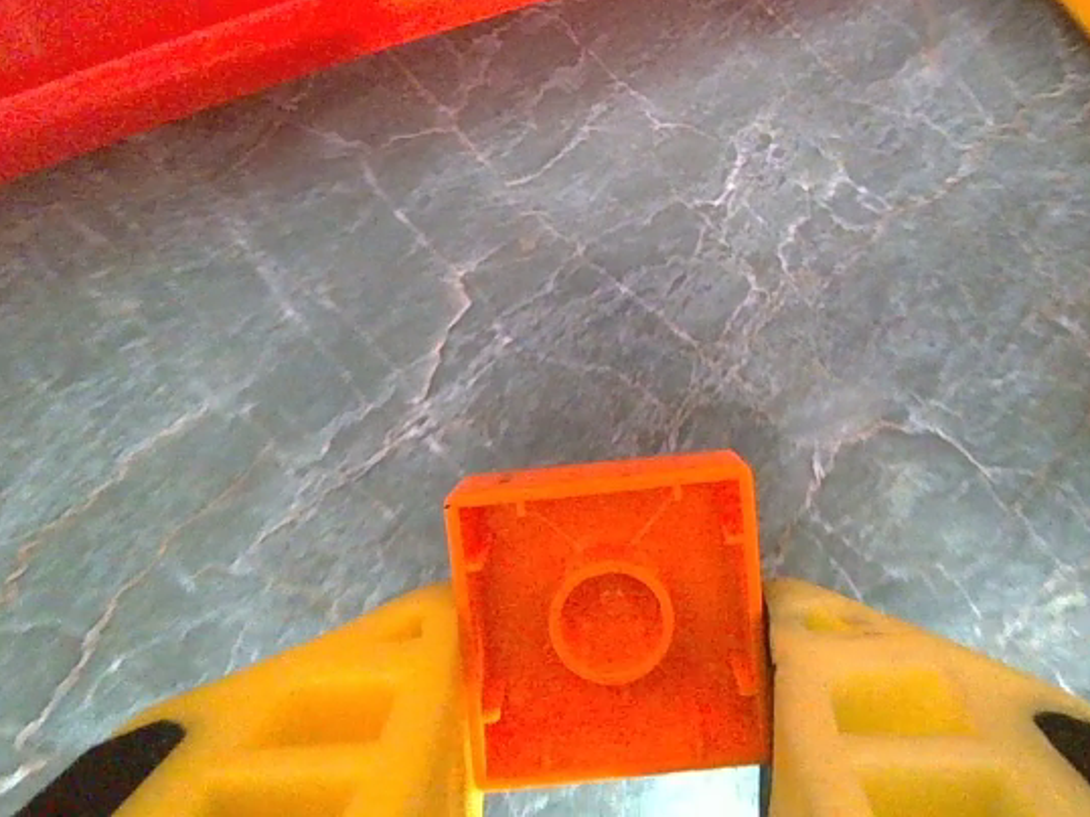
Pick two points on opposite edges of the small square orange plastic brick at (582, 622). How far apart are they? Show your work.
Actual size: about 3.1 cm
Opposite edges: (460, 635), (760, 604)
Apparent size = sqrt((760 - 460)^2 + (635 - 604)^2) = 302 px
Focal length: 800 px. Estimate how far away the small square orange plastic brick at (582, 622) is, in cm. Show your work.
Distance from the camera = focal length * actual size / apparent size = 800 * 3.1 / 302 = 8.2 cm
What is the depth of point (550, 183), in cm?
11.7
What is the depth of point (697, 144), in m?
0.117
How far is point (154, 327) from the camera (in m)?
0.117
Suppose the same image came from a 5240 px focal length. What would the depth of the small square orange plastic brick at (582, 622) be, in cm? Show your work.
Distance from the camera = focal length * actual size / apparent size = 5240 * 3.1 / 302 = 53.8 cm
